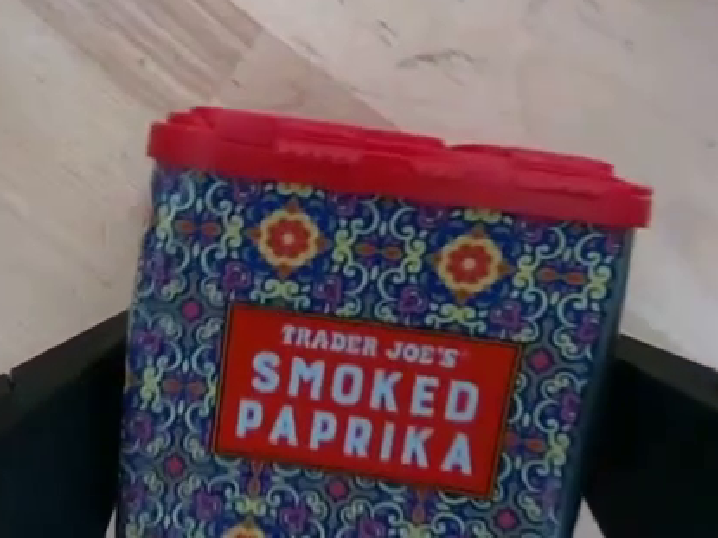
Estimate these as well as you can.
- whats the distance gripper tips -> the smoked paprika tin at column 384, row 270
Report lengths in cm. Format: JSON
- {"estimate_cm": 4.3}
